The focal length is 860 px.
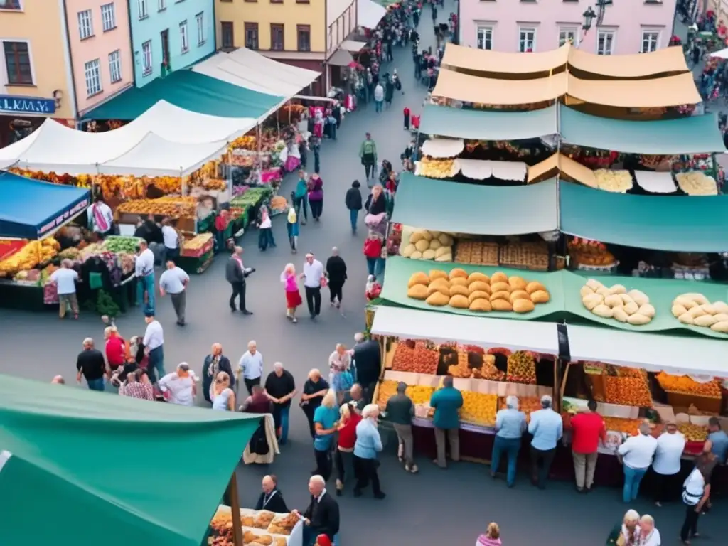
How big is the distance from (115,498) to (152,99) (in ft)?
62.1

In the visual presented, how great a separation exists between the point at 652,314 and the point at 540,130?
7514 millimetres

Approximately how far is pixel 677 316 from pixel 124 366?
302 inches

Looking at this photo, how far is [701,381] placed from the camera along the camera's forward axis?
35.6 ft

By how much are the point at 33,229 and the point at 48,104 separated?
8.58 m

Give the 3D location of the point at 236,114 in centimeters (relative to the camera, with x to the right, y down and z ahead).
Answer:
(-344, -428, 2319)

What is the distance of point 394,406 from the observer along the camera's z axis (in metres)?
10.9

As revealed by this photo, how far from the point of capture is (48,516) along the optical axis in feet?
20.9

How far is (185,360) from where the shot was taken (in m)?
13.9

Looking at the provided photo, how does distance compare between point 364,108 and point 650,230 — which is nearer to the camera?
point 650,230

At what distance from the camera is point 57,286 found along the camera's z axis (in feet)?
48.9

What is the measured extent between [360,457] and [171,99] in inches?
639

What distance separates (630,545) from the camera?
8383 millimetres

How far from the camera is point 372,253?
16266 mm

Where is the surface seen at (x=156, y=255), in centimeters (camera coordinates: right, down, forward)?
(-396, -33, 1645)

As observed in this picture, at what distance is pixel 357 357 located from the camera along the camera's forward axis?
11.9 m

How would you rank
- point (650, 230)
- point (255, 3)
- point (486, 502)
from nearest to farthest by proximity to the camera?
point (486, 502) → point (650, 230) → point (255, 3)

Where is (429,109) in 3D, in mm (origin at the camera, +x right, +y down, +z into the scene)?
(1561, -3890, 20438)

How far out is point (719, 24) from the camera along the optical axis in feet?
138

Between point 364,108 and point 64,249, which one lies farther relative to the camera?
point 364,108

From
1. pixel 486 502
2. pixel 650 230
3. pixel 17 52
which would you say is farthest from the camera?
pixel 17 52

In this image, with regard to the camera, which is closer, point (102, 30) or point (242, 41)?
point (102, 30)

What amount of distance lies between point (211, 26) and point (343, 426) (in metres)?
24.0
